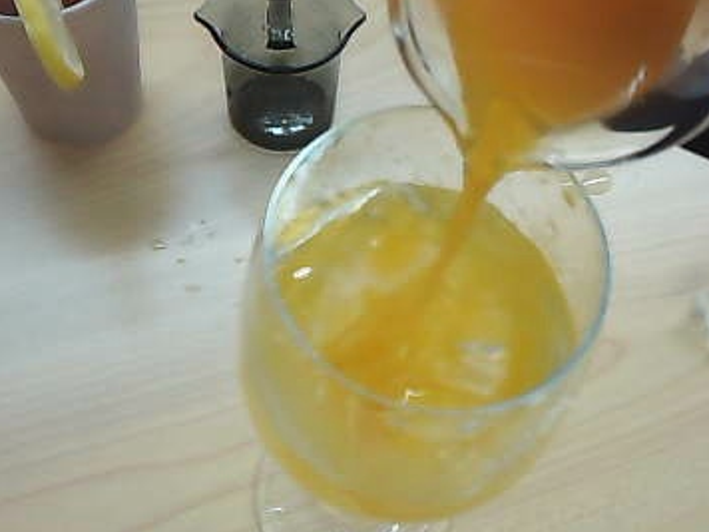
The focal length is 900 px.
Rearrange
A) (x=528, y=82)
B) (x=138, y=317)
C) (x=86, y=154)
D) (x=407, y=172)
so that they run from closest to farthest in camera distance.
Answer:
1. (x=528, y=82)
2. (x=407, y=172)
3. (x=138, y=317)
4. (x=86, y=154)

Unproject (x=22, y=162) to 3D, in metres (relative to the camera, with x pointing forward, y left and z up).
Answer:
(0.398, 0.145, 0.045)

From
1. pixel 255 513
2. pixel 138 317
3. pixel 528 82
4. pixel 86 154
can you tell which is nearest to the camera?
pixel 528 82

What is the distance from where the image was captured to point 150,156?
1.326 feet

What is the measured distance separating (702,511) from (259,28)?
27.4 cm

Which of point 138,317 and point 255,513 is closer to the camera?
point 255,513

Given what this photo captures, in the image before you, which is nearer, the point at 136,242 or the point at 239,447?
the point at 239,447

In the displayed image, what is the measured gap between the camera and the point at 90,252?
0.380 metres

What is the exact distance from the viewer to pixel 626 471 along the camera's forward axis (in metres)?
0.354

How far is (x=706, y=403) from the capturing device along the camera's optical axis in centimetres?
36.9

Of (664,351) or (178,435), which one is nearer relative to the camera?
(178,435)

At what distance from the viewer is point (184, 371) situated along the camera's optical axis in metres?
0.360

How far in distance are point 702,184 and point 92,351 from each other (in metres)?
0.281

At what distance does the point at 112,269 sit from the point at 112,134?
0.066 meters

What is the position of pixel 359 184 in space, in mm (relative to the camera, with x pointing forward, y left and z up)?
(195, -1, 18)

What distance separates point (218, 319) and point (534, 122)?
9.28 inches

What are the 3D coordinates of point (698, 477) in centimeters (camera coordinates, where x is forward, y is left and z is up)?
(35.5, -13.4, -8.3)

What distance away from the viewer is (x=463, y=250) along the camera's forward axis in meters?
0.192

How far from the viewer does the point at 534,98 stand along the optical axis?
0.511ft

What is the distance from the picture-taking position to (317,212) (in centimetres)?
19.0

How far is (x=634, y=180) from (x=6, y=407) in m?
0.287

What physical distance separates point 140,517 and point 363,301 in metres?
0.185

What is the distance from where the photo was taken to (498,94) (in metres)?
0.157
